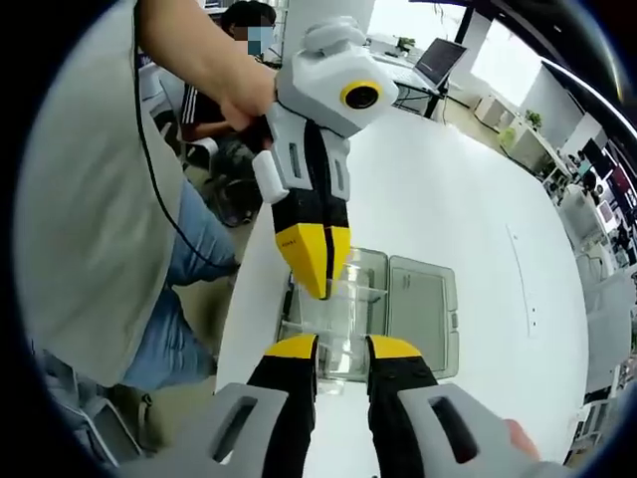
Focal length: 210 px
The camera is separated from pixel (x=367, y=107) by one hundred twenty-three millimetres.
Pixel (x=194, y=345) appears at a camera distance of three hundred forty-nine millimetres.
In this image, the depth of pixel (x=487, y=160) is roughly five hundred eighty-eight millimetres.
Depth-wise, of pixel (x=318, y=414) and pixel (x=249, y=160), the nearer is pixel (x=318, y=414).
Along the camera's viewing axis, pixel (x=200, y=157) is eight hundred fifty-eight millimetres out.
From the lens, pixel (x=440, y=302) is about two hundred seventy-seven millimetres away.
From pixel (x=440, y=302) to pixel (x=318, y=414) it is two hundred thirty-three millimetres.
